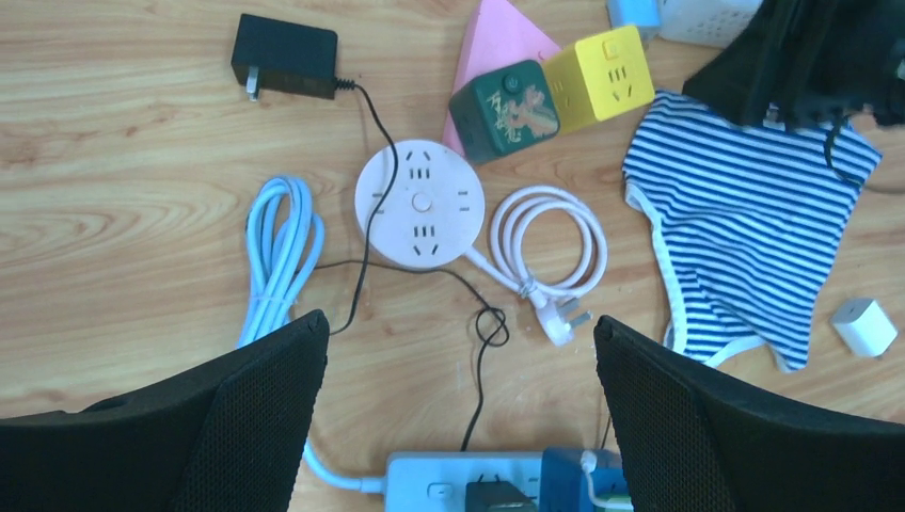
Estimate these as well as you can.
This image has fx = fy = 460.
I need the width of the green cube at 501,107. Use a full sentence. -> The real width of the green cube at 501,107 is roughly 7.2 cm.
How long would a straight line from the green cube at 501,107 to the round white socket hub at 428,219 be? Use a full sentence. -> From the green cube at 501,107 to the round white socket hub at 428,219 it is 9.8 cm.
